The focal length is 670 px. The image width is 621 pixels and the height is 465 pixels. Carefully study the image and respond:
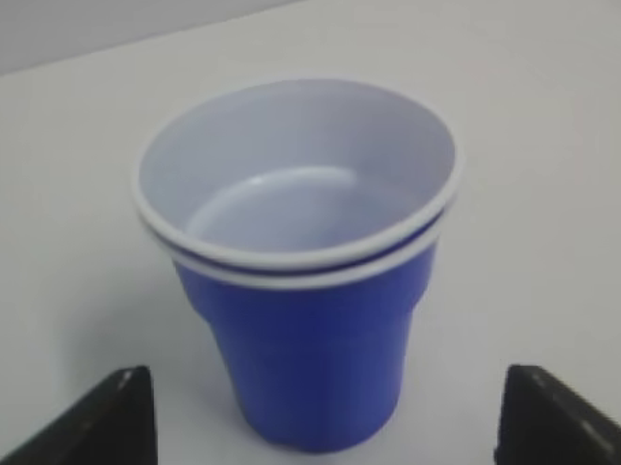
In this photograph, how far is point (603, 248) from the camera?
24.6 centimetres

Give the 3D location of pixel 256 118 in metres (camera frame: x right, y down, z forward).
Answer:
(-0.014, -0.030, 0.176)

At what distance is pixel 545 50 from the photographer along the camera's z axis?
367mm

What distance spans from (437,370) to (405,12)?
10.77 inches

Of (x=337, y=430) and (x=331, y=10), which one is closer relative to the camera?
(x=337, y=430)

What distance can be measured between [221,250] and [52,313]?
0.134m

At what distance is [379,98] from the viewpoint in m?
0.169

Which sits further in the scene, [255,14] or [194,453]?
[255,14]

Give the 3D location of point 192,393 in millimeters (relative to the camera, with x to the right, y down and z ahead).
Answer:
(-36, 50, 207)

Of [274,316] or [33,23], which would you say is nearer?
[274,316]

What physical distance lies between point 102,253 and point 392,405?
0.131 meters

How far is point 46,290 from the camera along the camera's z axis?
246 millimetres

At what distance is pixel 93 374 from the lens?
215mm

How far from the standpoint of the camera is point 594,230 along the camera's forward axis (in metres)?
0.254

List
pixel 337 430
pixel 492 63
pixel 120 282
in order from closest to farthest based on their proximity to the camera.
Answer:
pixel 337 430 < pixel 120 282 < pixel 492 63

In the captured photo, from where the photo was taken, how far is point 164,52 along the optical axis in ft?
1.282

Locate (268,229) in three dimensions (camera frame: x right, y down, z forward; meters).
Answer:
(-0.011, -0.001, 0.179)

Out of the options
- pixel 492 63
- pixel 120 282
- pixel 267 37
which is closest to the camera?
pixel 120 282

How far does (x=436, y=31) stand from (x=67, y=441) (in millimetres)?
350

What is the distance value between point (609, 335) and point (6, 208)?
23.9 centimetres

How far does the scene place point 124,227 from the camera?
10.66 inches

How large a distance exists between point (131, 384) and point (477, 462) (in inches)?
4.44

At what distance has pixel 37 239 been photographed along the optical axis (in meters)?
0.269
